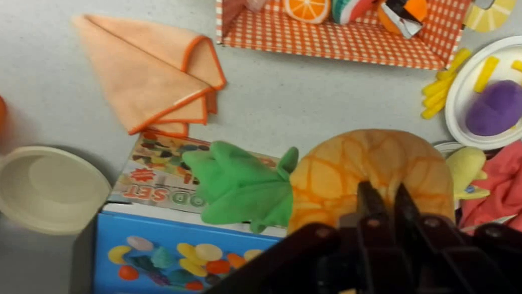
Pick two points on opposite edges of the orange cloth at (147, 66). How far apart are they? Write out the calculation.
Physical span: about 13.6 cm
Edges: (140, 131), (153, 22)
Apparent span = sqrt((153 - 140)^2 + (131 - 22)^2) = 110 px
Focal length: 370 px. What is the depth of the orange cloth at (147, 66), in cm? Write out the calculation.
Depth = focal length * physical span / apparent span = 370 * 13.6 / 110 = 45.7 cm
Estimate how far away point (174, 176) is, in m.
0.45
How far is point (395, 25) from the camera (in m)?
0.43
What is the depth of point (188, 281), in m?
0.44
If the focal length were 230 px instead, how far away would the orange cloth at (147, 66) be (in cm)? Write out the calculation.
Depth = focal length * physical span / apparent span = 230 * 13.6 / 110 = 28.4 cm
